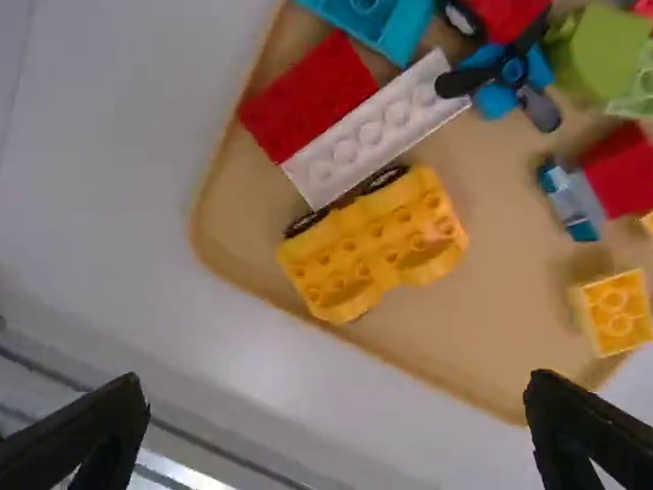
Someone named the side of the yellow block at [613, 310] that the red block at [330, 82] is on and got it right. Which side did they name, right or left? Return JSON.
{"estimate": "left"}
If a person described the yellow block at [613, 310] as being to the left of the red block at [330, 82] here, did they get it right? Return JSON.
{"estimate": "no"}
